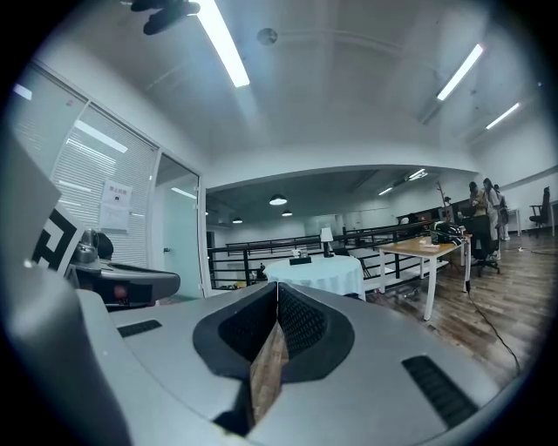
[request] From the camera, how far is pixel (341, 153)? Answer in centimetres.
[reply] Maybe 206.0 centimetres.
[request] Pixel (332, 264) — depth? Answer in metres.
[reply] I'd estimate 1.222 metres.
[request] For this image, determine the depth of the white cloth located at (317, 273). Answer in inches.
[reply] Close to 38.6 inches.
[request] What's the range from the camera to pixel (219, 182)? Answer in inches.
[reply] I'd estimate 91.4 inches.
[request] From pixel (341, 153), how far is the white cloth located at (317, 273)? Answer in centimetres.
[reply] 208.8 centimetres
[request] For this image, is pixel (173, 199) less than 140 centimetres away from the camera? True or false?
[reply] false
